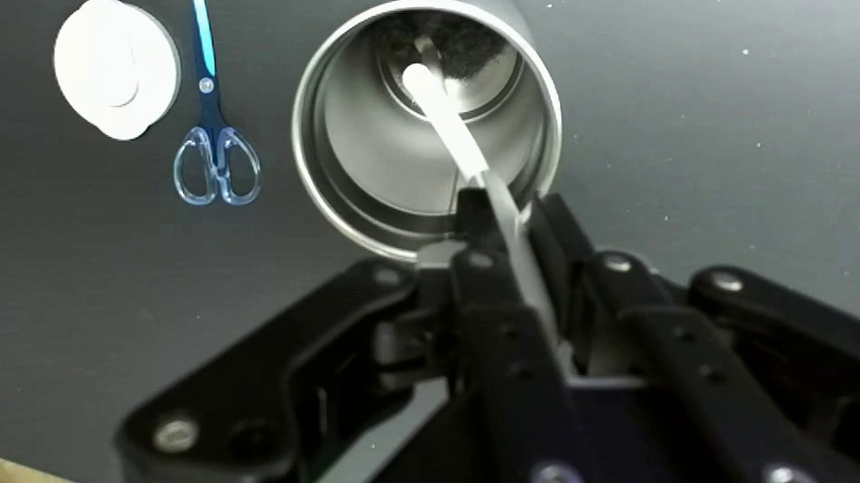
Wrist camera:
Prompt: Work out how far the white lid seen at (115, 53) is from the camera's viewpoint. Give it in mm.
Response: 442 millimetres

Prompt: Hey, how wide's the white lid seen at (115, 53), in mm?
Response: 88 millimetres

